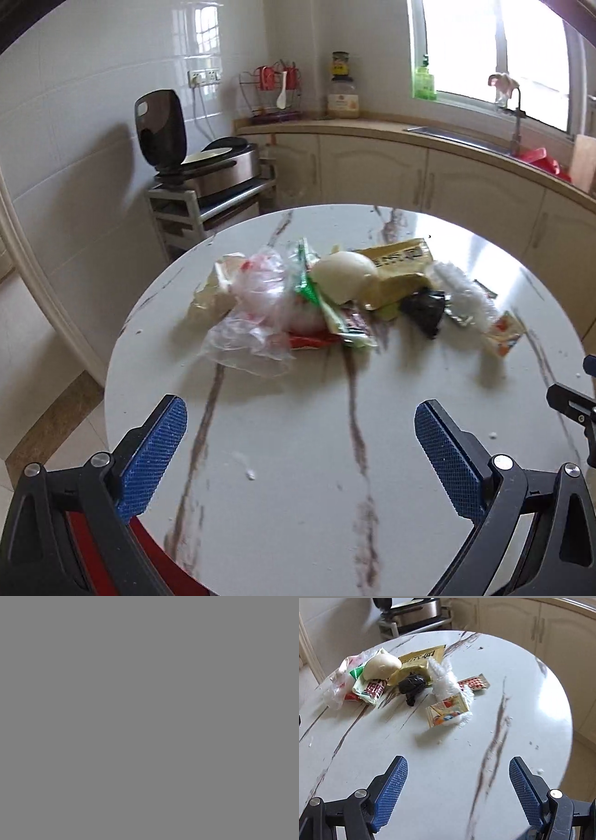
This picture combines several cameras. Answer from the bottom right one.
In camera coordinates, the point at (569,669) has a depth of 66.1 cm.
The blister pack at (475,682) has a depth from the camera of 24.5 cm.
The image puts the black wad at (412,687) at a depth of 22.2 cm.
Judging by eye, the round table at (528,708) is 20.5 cm from the camera.
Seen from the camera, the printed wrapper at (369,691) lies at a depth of 24.7 cm.
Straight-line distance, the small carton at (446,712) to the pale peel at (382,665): 13.8 cm.
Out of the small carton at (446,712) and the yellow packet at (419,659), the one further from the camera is the yellow packet.
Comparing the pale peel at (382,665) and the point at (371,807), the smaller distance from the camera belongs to the point at (371,807).
